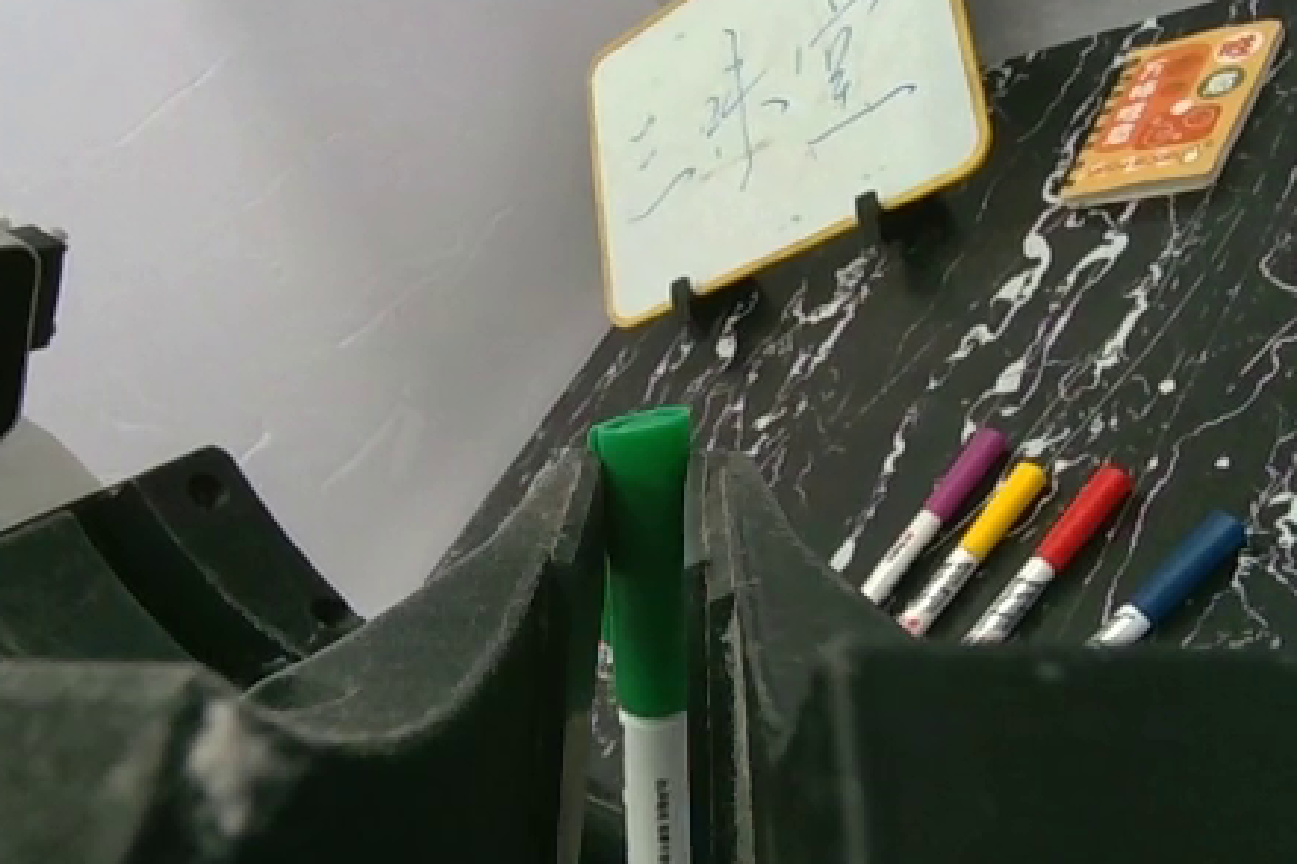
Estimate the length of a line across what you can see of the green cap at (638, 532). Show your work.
True size ≈ 3.9 cm
Endpoints: (638, 414), (638, 715)
Apparent size = 715 - 414 = 301 px
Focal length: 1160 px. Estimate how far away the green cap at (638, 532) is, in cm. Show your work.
Distance from the camera = focal length * true size / apparent size = 1160 * 3.9 / 301 = 15.0 cm
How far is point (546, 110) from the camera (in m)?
0.872
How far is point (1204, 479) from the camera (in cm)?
39.1
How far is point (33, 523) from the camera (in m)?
0.182
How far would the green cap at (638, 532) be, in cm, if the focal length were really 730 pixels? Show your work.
Distance from the camera = focal length * true size / apparent size = 730 * 3.9 / 301 = 9.5 cm
